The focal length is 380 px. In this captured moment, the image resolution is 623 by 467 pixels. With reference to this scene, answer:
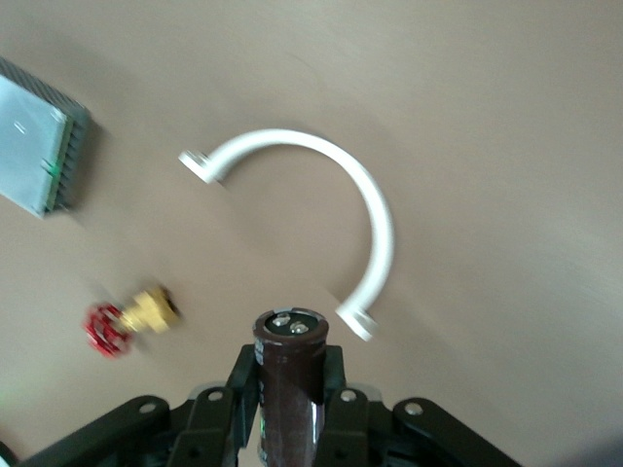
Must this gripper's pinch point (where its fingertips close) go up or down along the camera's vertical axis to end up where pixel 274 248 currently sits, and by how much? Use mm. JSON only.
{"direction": "up", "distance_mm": 53}

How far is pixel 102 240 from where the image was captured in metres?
0.360

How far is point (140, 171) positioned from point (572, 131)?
0.333 meters

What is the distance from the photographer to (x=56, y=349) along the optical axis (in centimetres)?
41.2

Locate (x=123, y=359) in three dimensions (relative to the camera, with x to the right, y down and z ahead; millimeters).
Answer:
(-200, 127, 391)

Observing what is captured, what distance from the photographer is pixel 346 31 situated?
0.858 ft

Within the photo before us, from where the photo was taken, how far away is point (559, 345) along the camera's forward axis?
0.277m

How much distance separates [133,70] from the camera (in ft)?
1.017

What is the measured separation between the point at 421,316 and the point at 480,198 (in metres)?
0.101

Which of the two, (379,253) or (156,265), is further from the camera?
(156,265)

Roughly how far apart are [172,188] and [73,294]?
0.172m

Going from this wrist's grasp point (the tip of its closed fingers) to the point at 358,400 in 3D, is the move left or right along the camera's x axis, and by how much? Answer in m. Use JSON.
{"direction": "right", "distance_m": 0.024}

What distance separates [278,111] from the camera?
287 millimetres

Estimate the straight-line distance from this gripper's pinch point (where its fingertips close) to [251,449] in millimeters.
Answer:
266

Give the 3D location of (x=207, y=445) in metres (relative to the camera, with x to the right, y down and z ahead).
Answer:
(-0.025, 0.049, 0.088)

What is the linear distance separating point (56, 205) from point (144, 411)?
0.999 feet

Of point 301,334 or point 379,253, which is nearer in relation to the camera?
point 301,334

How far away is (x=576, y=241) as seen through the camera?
25.7cm

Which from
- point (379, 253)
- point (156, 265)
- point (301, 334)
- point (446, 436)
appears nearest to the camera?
point (446, 436)

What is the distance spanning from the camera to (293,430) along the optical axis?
14.6 centimetres

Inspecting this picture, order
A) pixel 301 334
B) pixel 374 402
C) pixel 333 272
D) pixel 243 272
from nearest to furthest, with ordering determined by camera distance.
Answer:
pixel 374 402 < pixel 301 334 < pixel 333 272 < pixel 243 272

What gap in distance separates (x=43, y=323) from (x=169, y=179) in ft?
0.780

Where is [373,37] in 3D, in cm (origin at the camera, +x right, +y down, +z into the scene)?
(4.0, -13.8, 25.8)

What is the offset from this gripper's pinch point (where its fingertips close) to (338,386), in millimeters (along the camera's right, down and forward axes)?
(18, -12, -37)

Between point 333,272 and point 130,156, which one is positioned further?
point 130,156

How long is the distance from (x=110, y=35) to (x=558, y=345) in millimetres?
428

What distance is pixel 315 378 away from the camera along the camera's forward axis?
145mm
